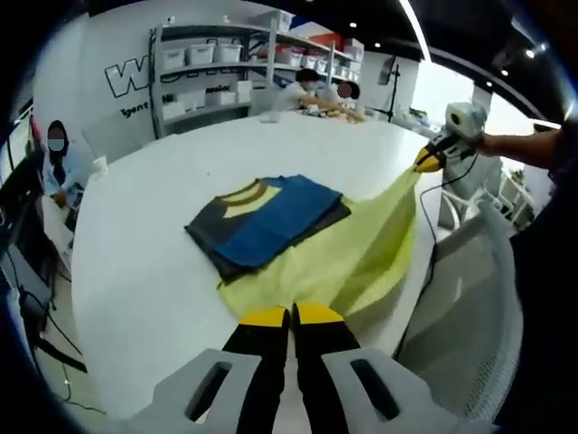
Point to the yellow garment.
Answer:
(348, 262)

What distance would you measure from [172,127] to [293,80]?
99.03 inches

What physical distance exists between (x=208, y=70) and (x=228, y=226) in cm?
281.7

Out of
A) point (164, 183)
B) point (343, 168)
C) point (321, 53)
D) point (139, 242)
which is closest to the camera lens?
point (139, 242)

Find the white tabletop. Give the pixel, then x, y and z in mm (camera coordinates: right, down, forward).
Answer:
(144, 244), at (-296, 56, 299)

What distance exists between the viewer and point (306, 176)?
533 mm

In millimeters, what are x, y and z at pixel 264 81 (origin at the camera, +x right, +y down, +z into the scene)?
(-466, -2202, 2555)

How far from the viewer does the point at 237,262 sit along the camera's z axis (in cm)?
28.6

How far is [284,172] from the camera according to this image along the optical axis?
54.5cm

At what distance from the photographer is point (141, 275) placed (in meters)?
0.247

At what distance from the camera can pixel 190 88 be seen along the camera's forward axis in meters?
1.894

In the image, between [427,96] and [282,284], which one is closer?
[282,284]

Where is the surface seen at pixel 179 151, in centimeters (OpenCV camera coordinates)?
(-46.6, -26.8, 65.8)

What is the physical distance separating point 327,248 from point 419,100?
576.9 cm

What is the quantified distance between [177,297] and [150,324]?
6.6 cm

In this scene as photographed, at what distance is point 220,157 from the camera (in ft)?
1.988

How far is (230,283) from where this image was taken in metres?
0.266

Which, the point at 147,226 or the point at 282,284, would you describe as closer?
the point at 282,284

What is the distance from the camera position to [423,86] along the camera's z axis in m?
3.403
